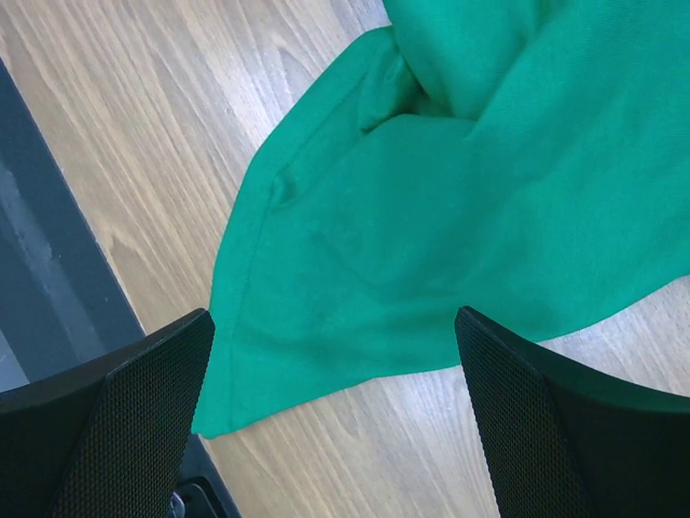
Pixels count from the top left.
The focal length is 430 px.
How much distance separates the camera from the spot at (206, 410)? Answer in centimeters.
28.1 centimeters
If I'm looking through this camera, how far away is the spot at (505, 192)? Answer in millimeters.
182 millimeters
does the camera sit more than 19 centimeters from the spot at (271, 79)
yep
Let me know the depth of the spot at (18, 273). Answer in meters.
0.325 meters
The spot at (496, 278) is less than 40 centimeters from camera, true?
yep
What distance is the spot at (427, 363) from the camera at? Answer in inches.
9.3 inches
